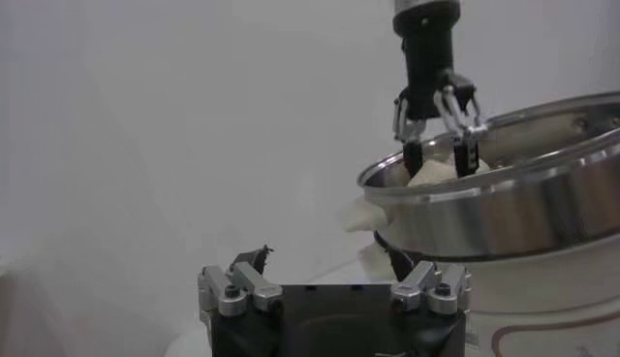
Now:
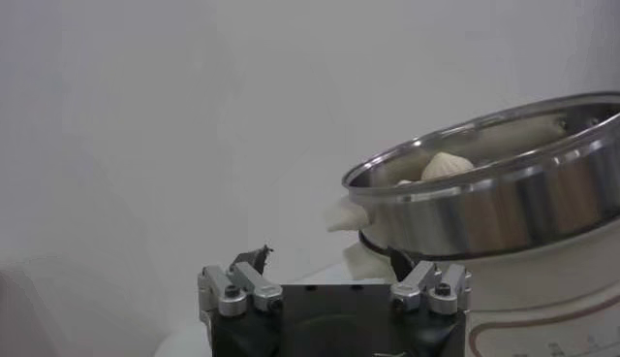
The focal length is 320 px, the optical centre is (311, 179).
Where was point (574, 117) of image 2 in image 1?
[595, 117]
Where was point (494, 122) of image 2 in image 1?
[510, 122]
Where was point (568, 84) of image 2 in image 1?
[582, 84]
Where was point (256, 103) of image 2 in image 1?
[267, 103]
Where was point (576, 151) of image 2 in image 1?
[603, 152]
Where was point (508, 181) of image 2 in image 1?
[531, 182]
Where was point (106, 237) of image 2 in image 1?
[118, 236]
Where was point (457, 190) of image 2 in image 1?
[478, 191]
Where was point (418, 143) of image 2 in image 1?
[432, 142]
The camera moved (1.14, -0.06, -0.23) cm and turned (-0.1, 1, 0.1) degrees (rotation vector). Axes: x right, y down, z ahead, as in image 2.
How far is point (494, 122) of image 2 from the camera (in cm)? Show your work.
Same point in image 1: (510, 122)
Lens distortion: small
Corrected for the turn = (510, 122) rotated by (0.1, -1, -0.1) degrees = (502, 122)
Disparity in x = 502 - 494 = 8 px, too small to triangulate
Depth ~ 44.2 cm
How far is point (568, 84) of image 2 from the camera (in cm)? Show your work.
Same point in image 1: (582, 84)
Lens distortion: small
Corrected for the turn = (582, 84) rotated by (0.1, -1, -0.1) degrees = (573, 84)
Disparity in x = 573 - 568 = 5 px, too small to triangulate
Depth ~ 78.8 cm
